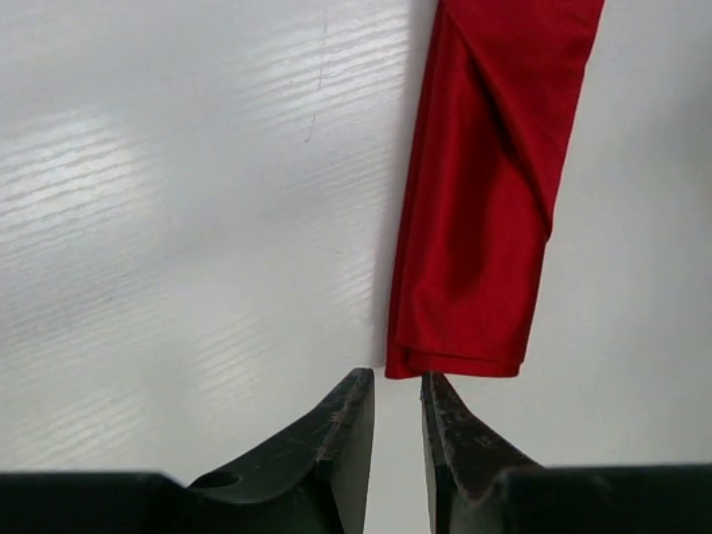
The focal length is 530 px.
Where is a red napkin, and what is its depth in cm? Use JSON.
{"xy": [511, 51], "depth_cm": 23.8}
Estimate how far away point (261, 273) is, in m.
0.241
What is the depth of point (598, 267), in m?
0.322
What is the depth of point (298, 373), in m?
0.262
